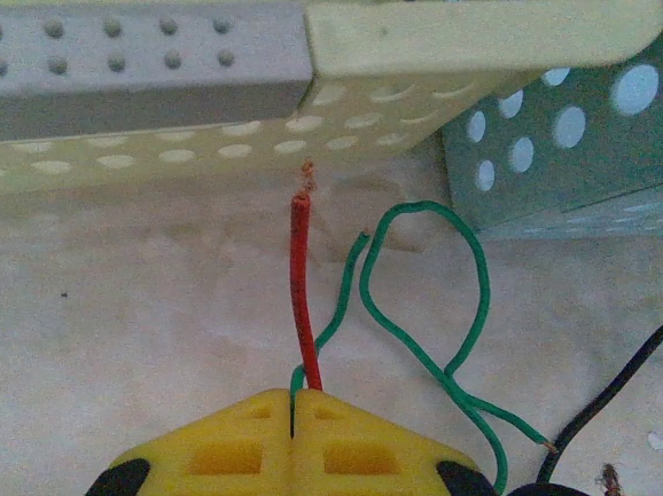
Input: What lateral offset separates the pale yellow perforated basket at pixel (402, 67) from the gripper's fingertips? Reply in plain English.
Output: My estimate is 1.4cm to the right.
